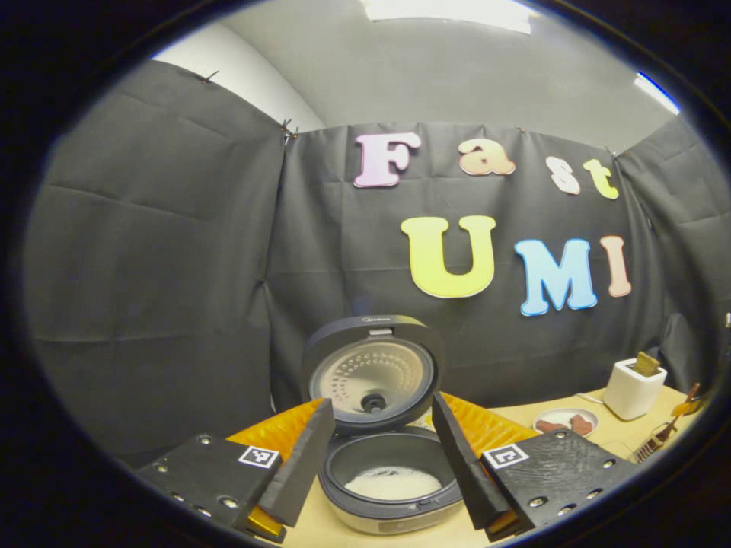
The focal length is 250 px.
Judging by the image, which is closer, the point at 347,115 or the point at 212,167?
the point at 212,167

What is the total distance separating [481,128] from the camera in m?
0.936

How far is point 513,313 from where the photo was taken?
0.748 m

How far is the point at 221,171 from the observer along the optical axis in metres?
0.736

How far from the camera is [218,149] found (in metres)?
0.703

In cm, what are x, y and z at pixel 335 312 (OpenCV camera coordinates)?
(-10.9, 15.6, 85.5)

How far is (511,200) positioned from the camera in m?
0.823

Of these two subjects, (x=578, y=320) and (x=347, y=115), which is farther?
(x=347, y=115)

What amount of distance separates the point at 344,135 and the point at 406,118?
209.6 cm

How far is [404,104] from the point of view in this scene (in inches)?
85.81

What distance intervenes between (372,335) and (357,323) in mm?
29

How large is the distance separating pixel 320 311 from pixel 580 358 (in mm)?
1085

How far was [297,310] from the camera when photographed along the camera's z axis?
0.875m

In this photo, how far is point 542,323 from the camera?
714 millimetres

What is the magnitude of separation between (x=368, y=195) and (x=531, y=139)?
3.149 ft

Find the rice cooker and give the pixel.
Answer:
(391,507)

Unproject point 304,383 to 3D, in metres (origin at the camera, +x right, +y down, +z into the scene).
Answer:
(-0.098, 0.191, 0.334)

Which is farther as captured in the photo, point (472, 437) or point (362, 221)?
point (362, 221)
